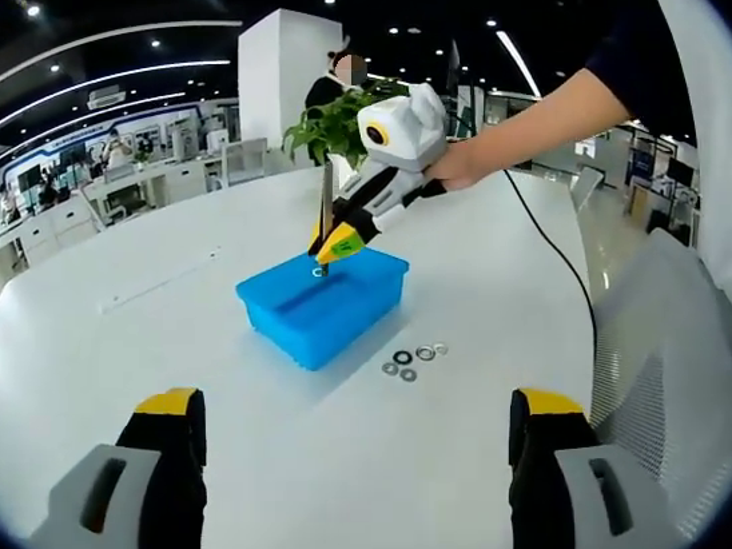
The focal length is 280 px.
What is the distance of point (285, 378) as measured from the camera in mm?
242

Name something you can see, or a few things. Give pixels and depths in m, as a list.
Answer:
- container (323,302): 0.346 m
- washers (409,359): 0.266 m
- tweezers (326,211): 0.268 m

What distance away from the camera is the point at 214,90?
4.20 meters

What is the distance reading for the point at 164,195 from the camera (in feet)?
6.91

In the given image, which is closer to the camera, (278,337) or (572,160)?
(278,337)

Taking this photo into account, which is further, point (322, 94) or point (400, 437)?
point (322, 94)

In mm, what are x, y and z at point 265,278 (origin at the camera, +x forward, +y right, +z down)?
(309, -115, 5)

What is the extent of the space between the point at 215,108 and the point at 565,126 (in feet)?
21.17

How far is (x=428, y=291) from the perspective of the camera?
0.37 meters

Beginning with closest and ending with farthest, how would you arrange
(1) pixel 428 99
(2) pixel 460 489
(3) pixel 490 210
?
(2) pixel 460 489
(1) pixel 428 99
(3) pixel 490 210

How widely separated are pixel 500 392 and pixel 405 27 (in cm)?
469.8

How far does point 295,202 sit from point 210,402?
63.4cm

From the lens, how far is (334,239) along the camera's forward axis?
262 millimetres

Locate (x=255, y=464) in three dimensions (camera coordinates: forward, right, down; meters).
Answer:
(0.163, -0.080, 0.142)

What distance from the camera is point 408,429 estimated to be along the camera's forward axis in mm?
198

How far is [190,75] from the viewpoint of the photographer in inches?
141.05

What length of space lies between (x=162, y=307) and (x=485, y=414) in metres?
0.41

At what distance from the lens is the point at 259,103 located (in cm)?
283.0
